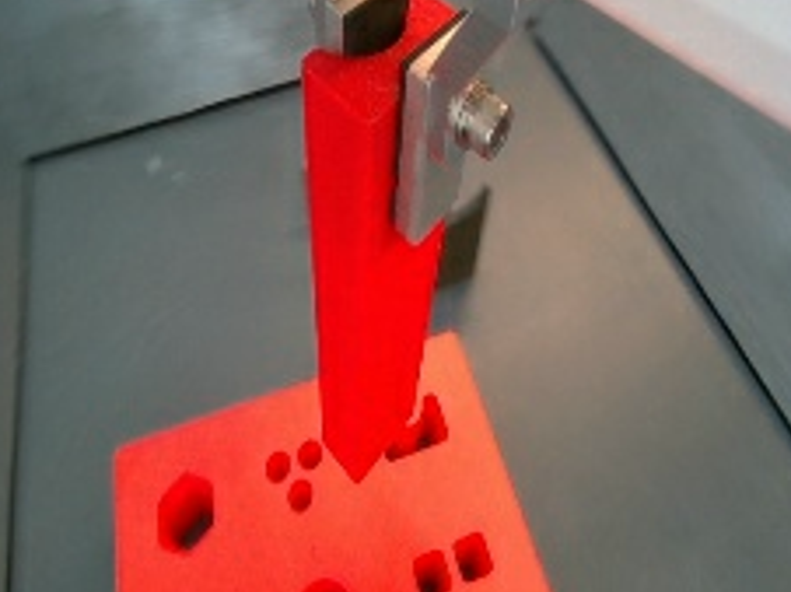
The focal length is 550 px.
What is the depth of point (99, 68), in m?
0.525
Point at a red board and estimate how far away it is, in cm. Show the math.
Pixel: (239, 527)
Edge pixels: (121, 542), (527, 533)
Apparent span = sqrt((527 - 121)^2 + (542 - 533)^2) = 406 px
True span ≈ 23.2 cm
Distance from the camera = focal length * true span / apparent span = 550 * 23.2 / 406 = 31.4 cm
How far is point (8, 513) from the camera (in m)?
0.366
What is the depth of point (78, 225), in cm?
48.8
